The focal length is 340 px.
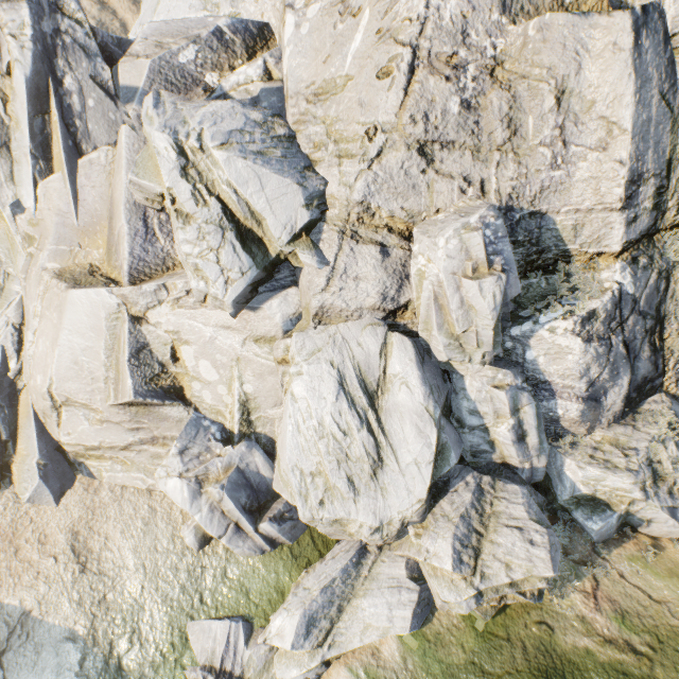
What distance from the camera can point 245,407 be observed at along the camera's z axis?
1140 cm

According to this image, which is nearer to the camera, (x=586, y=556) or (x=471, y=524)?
(x=471, y=524)

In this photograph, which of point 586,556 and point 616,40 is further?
point 586,556

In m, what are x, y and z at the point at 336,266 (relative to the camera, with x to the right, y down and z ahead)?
(-0.08, -2.11, 9.84)

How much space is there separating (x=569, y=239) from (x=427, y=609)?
36.0 ft

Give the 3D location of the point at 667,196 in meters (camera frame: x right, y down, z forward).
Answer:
(8.74, -3.80, 9.04)

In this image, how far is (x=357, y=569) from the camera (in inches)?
411

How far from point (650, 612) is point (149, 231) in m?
17.7

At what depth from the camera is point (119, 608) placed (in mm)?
10984

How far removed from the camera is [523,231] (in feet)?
30.7

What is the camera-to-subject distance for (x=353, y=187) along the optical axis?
9391 mm

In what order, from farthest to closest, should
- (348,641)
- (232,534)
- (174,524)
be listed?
1. (174,524)
2. (232,534)
3. (348,641)

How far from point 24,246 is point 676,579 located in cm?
2243

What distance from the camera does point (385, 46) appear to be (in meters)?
8.83

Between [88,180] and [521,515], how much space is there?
1642cm

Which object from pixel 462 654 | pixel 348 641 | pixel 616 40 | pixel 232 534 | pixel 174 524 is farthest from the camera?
pixel 174 524

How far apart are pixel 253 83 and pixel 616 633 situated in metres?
18.1

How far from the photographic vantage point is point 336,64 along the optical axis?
9406 mm

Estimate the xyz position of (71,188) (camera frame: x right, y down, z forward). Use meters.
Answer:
(-8.91, -5.03, 11.30)

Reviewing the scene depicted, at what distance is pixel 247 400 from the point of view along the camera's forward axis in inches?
447

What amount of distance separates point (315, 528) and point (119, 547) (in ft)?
22.5

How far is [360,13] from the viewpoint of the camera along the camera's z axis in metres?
9.09

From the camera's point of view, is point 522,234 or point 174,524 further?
point 174,524
